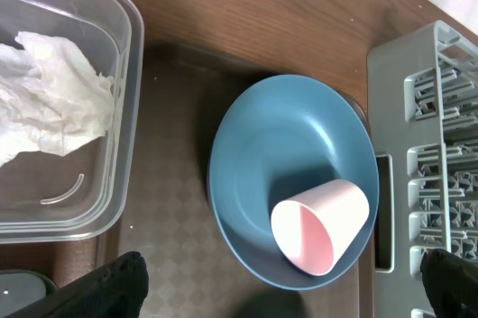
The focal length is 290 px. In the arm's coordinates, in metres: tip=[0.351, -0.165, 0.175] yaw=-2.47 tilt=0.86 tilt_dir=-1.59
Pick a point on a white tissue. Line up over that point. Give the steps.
White tissue: at (52, 99)
Where the gripper would land: (151, 231)
Offset right in the picture: about -0.072 m
Offset up in the picture: about 0.079 m
Picture right, in the arm's axes = (cos(yaw), sin(yaw)) = (cos(-2.47), sin(-2.47)) = (-0.783, -0.622)
Picture up, in the arm's axes = (-sin(yaw), cos(yaw)) = (0.622, -0.783)
Move = offset right * picture right + offset up * picture up = -0.072 * (-0.783, -0.622) + 0.079 * (0.622, -0.783) = (0.106, -0.017) m
New position = tip + move = (0.351, -0.165) + (0.106, -0.017) = (0.457, -0.182) m
Distance to move = sqrt(0.106^2 + (-0.017)^2) = 0.107 m
Lined up before moving (within 0.02 m)? 0.107 >= 0.02, so no
